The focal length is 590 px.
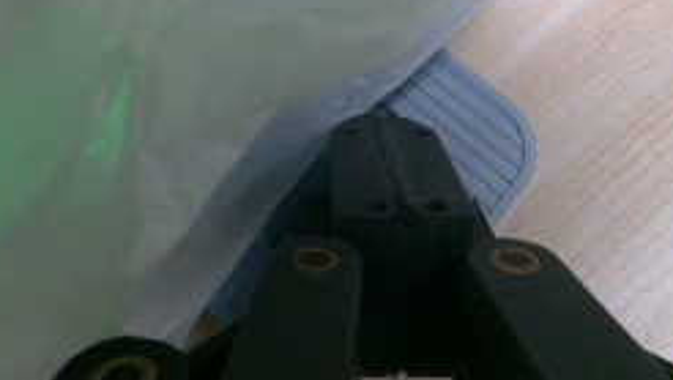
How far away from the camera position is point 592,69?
0.122m

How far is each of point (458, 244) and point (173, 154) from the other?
69 mm

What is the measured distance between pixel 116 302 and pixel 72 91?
0.156 ft

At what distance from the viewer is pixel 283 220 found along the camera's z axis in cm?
10.3

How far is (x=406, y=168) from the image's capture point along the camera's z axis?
8.6 centimetres

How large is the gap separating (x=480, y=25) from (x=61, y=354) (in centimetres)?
10.9

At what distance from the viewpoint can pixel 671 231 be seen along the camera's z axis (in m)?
0.110

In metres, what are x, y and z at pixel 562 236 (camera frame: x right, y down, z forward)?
(0.043, 0.009, 0.114)

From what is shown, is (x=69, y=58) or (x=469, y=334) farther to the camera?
(x=69, y=58)

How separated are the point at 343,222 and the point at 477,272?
0.017 meters

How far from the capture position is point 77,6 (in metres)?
0.136

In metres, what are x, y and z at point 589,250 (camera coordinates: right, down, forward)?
(0.047, 0.011, 0.112)

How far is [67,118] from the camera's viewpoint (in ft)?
0.414

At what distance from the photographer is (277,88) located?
0.121 metres

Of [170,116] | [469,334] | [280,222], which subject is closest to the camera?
[469,334]

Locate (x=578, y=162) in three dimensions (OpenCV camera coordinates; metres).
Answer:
(0.048, -0.006, 0.117)

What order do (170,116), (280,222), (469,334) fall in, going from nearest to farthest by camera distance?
1. (469,334)
2. (280,222)
3. (170,116)

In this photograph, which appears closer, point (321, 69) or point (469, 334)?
point (469, 334)

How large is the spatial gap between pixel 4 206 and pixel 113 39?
43 mm

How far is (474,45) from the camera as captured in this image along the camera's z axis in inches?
5.06

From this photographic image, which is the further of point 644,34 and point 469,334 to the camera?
point 644,34

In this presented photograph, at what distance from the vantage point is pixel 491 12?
0.425 ft

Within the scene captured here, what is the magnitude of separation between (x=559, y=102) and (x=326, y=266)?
7.6cm
